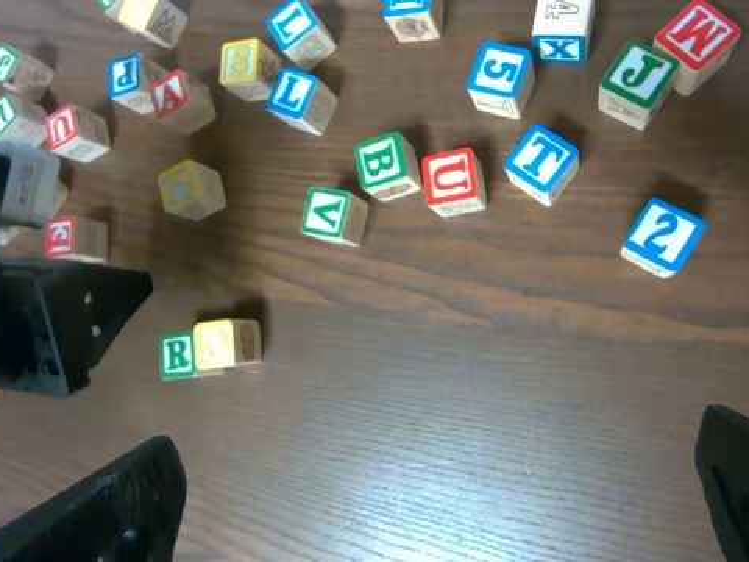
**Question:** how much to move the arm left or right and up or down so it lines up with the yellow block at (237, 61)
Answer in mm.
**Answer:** Left: 128 mm / up: 63 mm.

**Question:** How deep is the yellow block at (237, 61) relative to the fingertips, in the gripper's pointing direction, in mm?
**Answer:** 302 mm.

